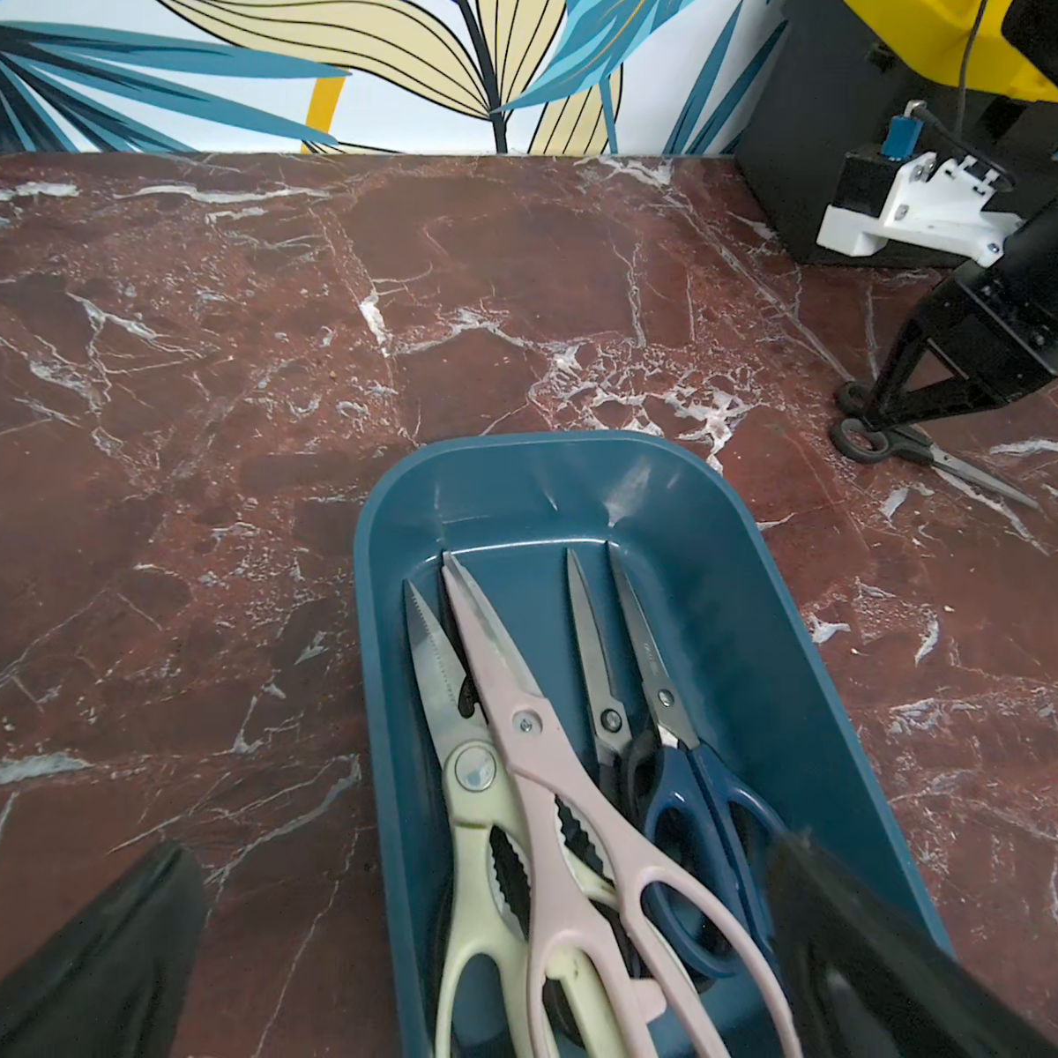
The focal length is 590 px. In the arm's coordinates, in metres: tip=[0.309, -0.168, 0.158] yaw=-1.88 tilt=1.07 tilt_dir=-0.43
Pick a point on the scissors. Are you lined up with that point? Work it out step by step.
Scissors: at (545, 769)
Spot straight below the gripper: (419, 894)
Offset right in the picture ≈ 0.047 m
Offset up in the picture ≈ 0.039 m
Picture right, in the arm's axes = (cos(yaw), sin(yaw)) = (cos(-1.88), sin(-1.88)) = (-0.304, -0.953)
Picture up, in the arm's axes = (-sin(yaw), cos(yaw)) = (0.953, -0.304)
Move = offset right × picture right + offset up × picture up = 0.047 × (-0.304, -0.953) + 0.039 × (0.953, -0.304) = (0.023, -0.057) m
New position = tip + move = (0.309, -0.168) + (0.023, -0.057) = (0.332, -0.225) m
Distance to move = √(0.023² + (-0.057)²) = 0.061 m
Lined up (within 0.02 m)? 0.061 ≥ 0.02, so no
